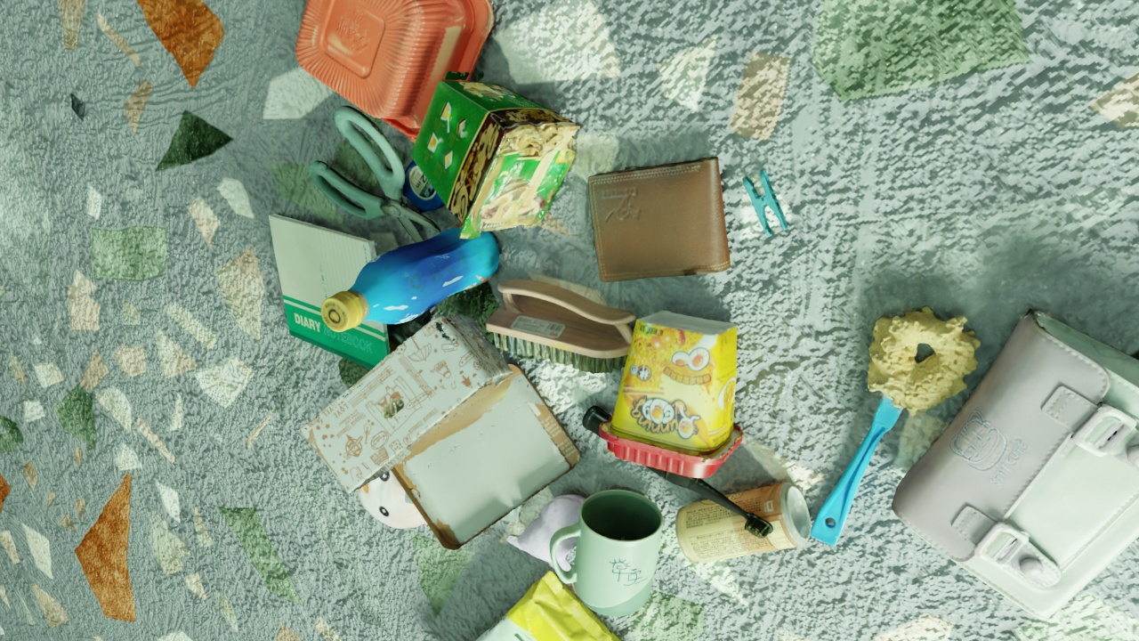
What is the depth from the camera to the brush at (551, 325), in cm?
78.5
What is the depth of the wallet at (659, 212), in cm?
72.7
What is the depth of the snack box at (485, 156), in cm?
74.0
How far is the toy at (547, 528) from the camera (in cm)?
88.8
